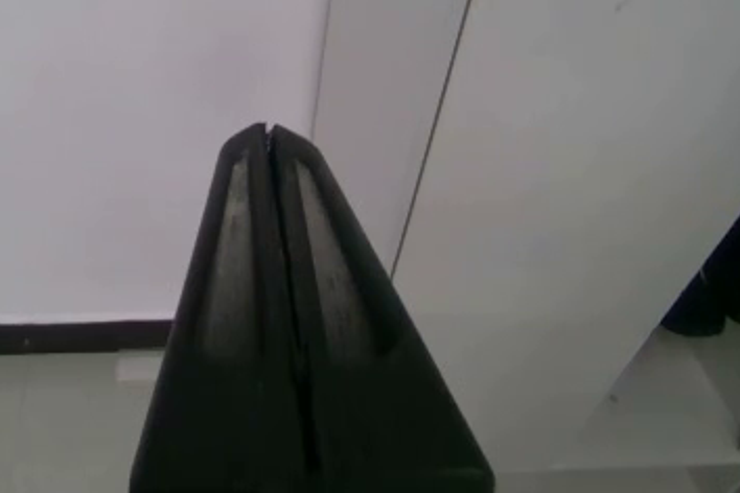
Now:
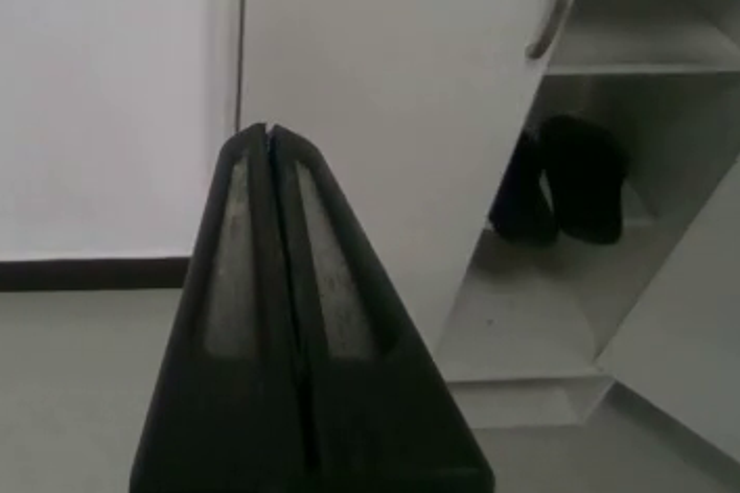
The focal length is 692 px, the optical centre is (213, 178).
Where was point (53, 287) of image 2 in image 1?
[117, 348]
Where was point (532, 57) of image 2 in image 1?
out of view
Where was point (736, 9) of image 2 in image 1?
out of view
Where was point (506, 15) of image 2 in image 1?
out of view
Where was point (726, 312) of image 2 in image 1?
out of view
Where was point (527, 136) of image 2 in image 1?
hidden
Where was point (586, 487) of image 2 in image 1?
out of view
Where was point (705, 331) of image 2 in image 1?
out of view
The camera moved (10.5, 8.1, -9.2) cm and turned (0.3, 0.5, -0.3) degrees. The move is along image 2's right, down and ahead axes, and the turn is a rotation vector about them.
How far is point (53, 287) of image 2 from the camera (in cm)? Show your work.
In image 1: (117, 348)
Lens distortion: small
Without the rotation = (117, 348) rotated by (-0.3, -0.5, 0.3) degrees = (110, 352)
Parallax in y = 352 − 287 = 65 px
Pixels from centre = 352 − 178 = 174 px
Depth = (focal length × move down − pixels from centre × move ahead) ÷ parallax = (692 × 8.1 − 174 × (-9.2)) ÷ 65 = (5605.2 − (-1600.8)) ÷ 65 = 7206 ÷ 65 = 110.9 cm
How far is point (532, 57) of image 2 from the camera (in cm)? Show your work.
In image 1: out of view, so can't triangulate
Depth ≈ 53.2 cm
